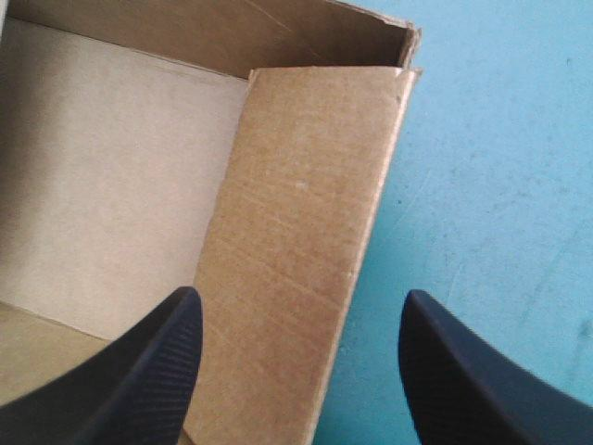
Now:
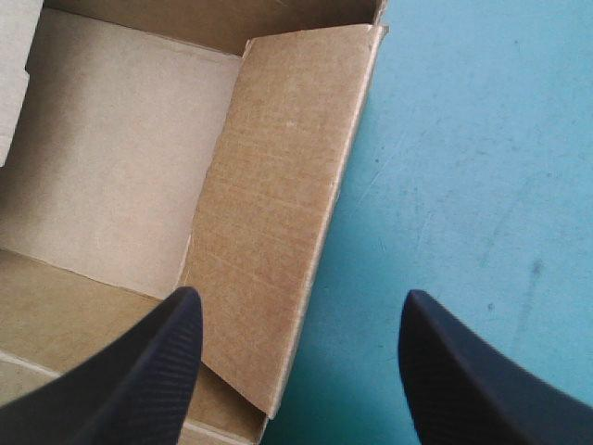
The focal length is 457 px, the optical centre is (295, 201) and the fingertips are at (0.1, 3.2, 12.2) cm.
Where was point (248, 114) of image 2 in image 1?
[252, 163]
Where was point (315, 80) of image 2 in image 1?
[330, 133]
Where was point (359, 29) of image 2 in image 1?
[385, 73]
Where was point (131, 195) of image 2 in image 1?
[120, 238]
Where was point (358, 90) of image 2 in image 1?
[382, 154]
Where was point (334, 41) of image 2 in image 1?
[353, 85]
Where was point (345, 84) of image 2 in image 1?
[366, 145]
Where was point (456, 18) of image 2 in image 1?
[496, 30]
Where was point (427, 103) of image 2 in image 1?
[459, 134]
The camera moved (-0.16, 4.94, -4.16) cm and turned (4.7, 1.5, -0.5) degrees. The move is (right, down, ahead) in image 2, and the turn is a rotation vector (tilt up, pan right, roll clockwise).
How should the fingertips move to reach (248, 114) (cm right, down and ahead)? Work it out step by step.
Match in image 1: (252, 163)
Lens distortion: small
With the camera's turn undone = (252, 163) rotated by (-4.7, -1.5, 0.5) degrees = (240, 200)
Parallax in y = 200 − 114 = 86 px
Pixels from centre = 200 − 201 = -1 px
Depth = (focal length × move down − pixels from centre × move ahead) ÷ parallax = (457 × 4.94 − (-1) × (-4.16)) ÷ 86 = (2257.58 − 4.16) ÷ 86 = 2253.42 ÷ 86 = 26.2 cm
Right of the camera = (x − centre x) × depth ÷ focal length = (248 − 295) × 26.2 ÷ 457 = -2.7 cm
Down from the camera = (y − centre y) × depth ÷ focal length = (114 − 201) × 26.2 ÷ 457 = -5.0 cm
From the fingertips = (right, down, depth) − fingertips = (-2.7, -5.0, 26.2) − (0.1, 3.2, 12.2) = (-2.8, -8.2, 14.0) cm
Between the fingers? no
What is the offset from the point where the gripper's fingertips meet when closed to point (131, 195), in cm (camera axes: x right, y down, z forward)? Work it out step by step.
Match in image 1: (120, 238)
Lens distortion: small
With the camera's turn undone = (120, 238) rotated by (-4.7, -1.5, 0.5) degrees = (104, 275)
Parallax in y = 275 − 195 = 80 px
Pixels from centre = 275 − 201 = 74 px
Depth = (focal length × move down − pixels from centre × move ahead) ÷ parallax = (457 × 4.94 − 74 × (-4.16)) ÷ 80 = (2257.58 − (-307.84)) ÷ 80 = 2565.42 ÷ 80 = 32.1 cm
Right of the camera = (x − centre x) × depth ÷ focal length = (131 − 295) × 32.1 ÷ 457 = -11.5 cm
Down from the camera = (y − centre y) × depth ÷ focal length = (195 − 201) × 32.1 ÷ 457 = -0.4 cm
From the fingertips = (right, down, depth) − fingertips = (-11.5, -0.4, 32.1) − (0.1, 3.2, 12.2) = (-11.6, -3.6, 19.9) cm
Between the fingers? no
